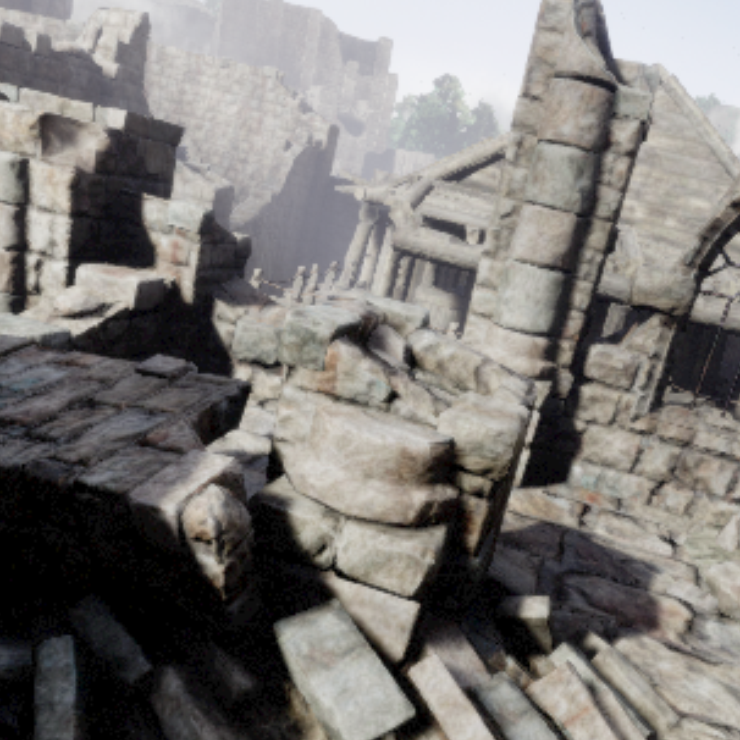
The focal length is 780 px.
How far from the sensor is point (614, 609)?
20.3 ft

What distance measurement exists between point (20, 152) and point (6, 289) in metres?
1.52

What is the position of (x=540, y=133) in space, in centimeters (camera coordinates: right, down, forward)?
(183, -242, 845)

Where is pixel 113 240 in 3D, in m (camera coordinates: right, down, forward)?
(-3.09, -1.51, 10.33)

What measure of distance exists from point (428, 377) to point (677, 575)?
150 inches

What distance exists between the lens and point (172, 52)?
3491 cm

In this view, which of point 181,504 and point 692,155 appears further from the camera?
point 692,155

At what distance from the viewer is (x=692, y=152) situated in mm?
16152

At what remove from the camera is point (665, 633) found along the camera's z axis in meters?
5.94

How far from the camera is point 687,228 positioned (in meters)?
16.4

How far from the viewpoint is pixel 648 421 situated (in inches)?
351

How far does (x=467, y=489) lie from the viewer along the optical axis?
4.20m

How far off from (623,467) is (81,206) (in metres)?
6.97

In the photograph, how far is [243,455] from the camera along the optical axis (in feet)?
26.4

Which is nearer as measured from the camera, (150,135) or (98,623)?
(98,623)

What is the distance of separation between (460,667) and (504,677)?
32 cm

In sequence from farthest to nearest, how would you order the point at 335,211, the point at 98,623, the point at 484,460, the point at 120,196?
the point at 335,211, the point at 120,196, the point at 484,460, the point at 98,623

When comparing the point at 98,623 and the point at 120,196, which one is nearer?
the point at 98,623

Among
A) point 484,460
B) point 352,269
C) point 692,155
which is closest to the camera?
point 484,460

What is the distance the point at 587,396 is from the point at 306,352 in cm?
552

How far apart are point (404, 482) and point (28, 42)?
15.8m

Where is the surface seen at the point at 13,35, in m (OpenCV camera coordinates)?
(-6.44, -5.99, 16.18)

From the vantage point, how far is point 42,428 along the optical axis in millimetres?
4280
